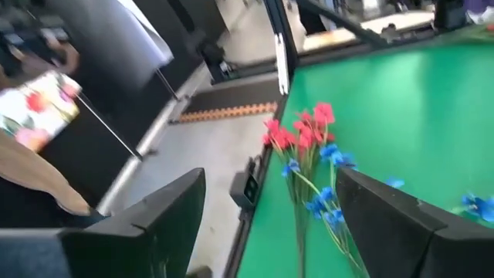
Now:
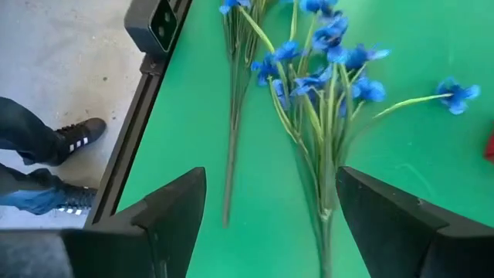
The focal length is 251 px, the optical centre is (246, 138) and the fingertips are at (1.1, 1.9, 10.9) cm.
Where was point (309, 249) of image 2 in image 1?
out of view
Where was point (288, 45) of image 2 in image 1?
[326, 189]
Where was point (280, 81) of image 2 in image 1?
[328, 213]
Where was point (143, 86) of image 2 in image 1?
[240, 229]
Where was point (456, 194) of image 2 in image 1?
out of view
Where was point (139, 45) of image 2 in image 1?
[237, 203]
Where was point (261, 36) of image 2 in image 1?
[310, 185]
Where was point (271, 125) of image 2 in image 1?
[326, 245]
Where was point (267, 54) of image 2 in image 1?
[316, 196]
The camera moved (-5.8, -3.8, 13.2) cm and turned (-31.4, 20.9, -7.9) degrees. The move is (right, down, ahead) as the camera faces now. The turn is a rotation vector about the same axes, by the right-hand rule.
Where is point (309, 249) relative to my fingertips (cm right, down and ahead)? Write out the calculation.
Same point in image 1: out of view, so can't triangulate
Depth by eye ≈ 21.6 cm
Right of the camera = (x - centre x) · depth / focal length = (309 - 246) · 21.6 / 251 = 5.4 cm
Down from the camera = (y - centre y) · depth / focal length = (249 - 138) · 21.6 / 251 = 9.6 cm
Offset = (right, down, depth) - fingertips = (5.4, 9.6, 21.6) - (1.1, 1.9, 10.9) = (4.3, 7.7, 10.7) cm
Between the fingers? no
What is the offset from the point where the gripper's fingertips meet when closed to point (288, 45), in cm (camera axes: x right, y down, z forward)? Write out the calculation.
Same point in image 1: (326, 189)
Lens distortion: small
Without the rotation = (326, 189) rotated by (31.4, -20.9, 7.9) degrees = (233, 51)
Shift in x = 233 - 288 = -55 px
Pixels from centre = 233 - 246 = -13 px
Depth = (focal length · move right - pixels from centre · move ahead) / shift = (251 · (-5.8) - (-13) · 13.2) / (-55) = (-1455.8 - (-171.6)) / (-55) = -1284.2 / (-55) = 23.3 cm
Right of the camera = (x - centre x) · depth / focal length = (288 - 246) · 23.3 / 251 = 3.9 cm
Down from the camera = (y - centre y) · depth / focal length = (45 - 138) · 23.3 / 251 = -8.6 cm
Offset = (right, down, depth) - fingertips = (3.9, -8.6, 23.3) - (1.1, 1.9, 10.9) = (2.8, -10.5, 12.4) cm
Between the fingers? no
